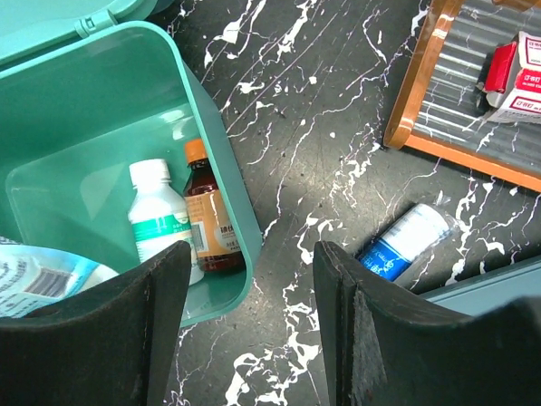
Which of the two, the surface at column 494, row 227 or the surface at column 97, row 294, is further from the camera?
(1) the surface at column 97, row 294 (2) the surface at column 494, row 227
(2) the surface at column 494, row 227
Which of the two, the surface at column 127, row 155 or the surface at column 449, row 148, is further from the camera?
(1) the surface at column 449, row 148 (2) the surface at column 127, row 155
(2) the surface at column 127, row 155
I'd like the distance from the camera to the surface at column 489, row 114.
(1) 10.9 inches (2) 21.3 inches
(1) 10.9 inches
Camera-to-surface at column 147, row 187 range?
(1) 10.6 inches (2) 5.3 inches
(1) 10.6 inches
Can you tell how far the surface at column 200, row 370 is from the camera?
(1) 5.6 inches (2) 1.2 inches (3) 12.1 inches (4) 2.6 inches
(3) 12.1 inches
